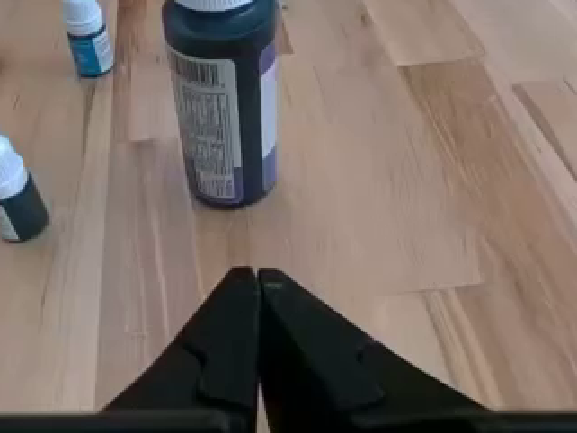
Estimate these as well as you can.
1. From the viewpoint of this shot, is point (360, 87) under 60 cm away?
Yes.
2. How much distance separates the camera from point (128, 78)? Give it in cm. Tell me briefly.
It's 27.2 cm away.
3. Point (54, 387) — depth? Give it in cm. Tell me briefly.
Around 17.3 cm.
